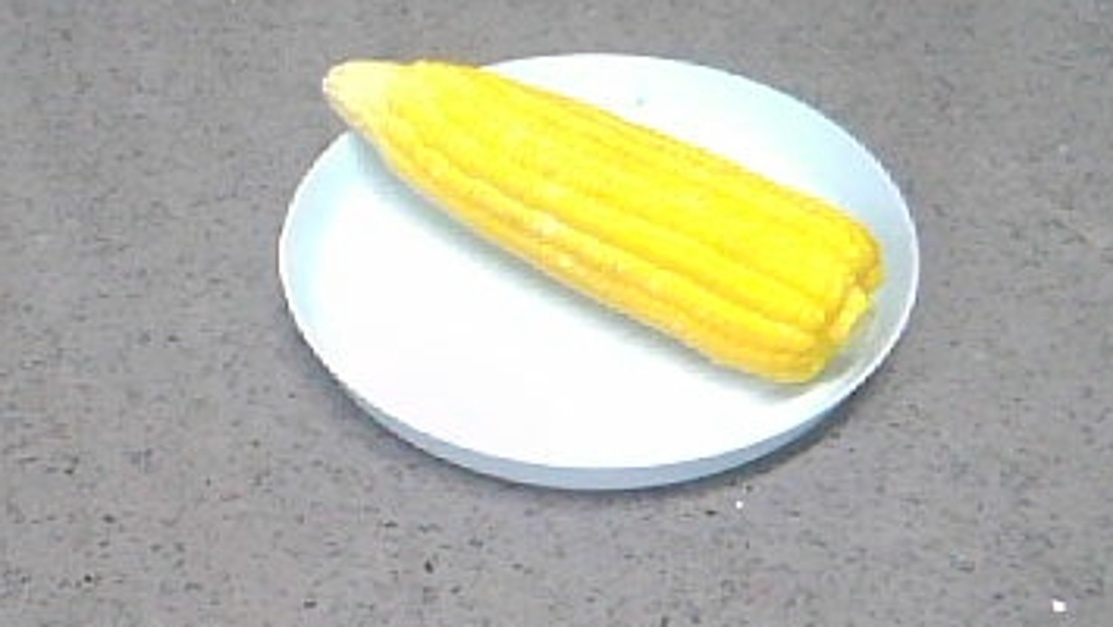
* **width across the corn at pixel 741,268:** 0.048m.
